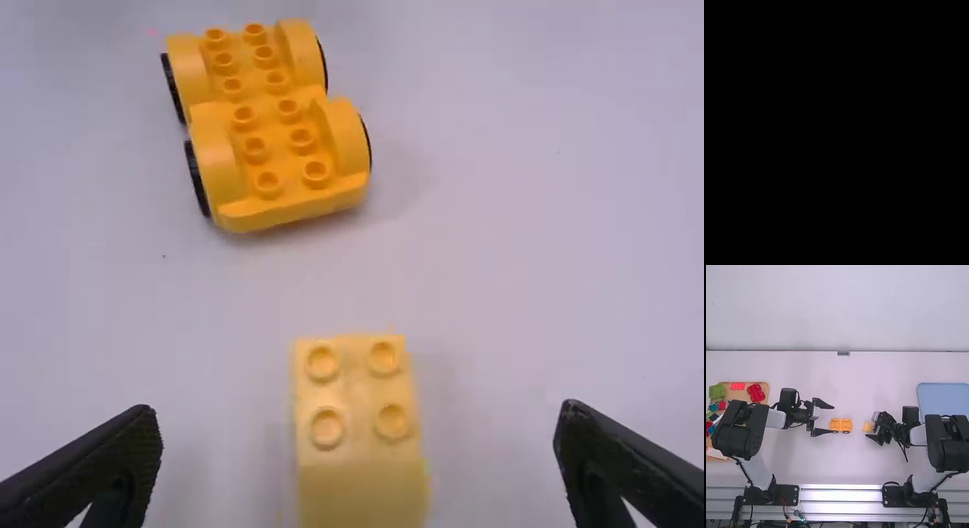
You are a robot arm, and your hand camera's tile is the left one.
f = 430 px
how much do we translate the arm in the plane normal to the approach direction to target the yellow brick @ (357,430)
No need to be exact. 0 mm to the right, then 7 mm down
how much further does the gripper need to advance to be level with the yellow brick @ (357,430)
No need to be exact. 6 mm
